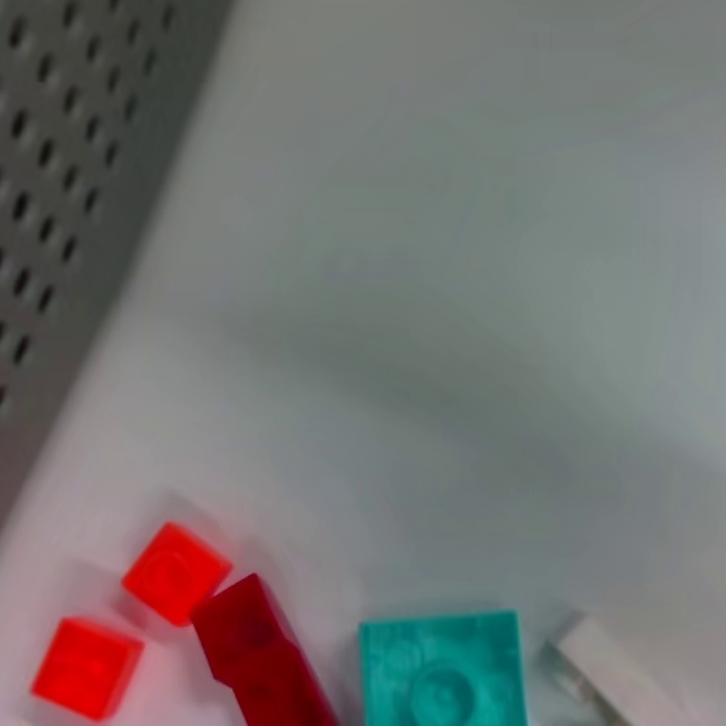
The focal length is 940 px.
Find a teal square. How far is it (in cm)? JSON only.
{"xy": [437, 671], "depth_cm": 18.7}
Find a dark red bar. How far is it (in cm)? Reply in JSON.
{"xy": [265, 664], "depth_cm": 18.8}
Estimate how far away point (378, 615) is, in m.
0.198
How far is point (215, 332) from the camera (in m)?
0.212
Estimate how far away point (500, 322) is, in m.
0.211
